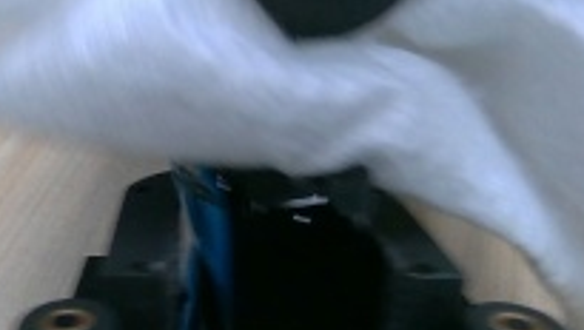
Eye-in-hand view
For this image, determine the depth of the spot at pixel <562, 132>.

0.081 m.

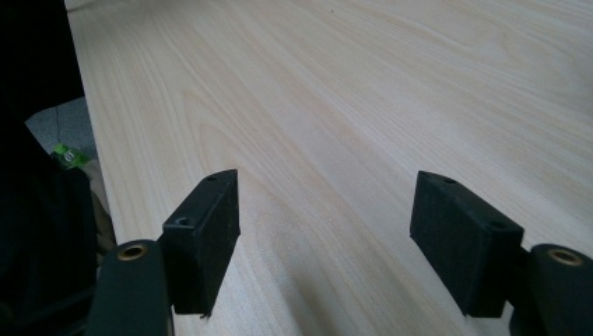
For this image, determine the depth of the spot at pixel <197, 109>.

0.202 m.

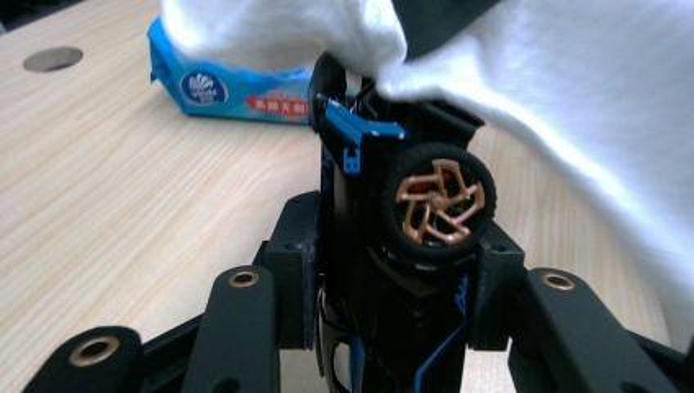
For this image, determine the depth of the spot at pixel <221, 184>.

0.243 m.

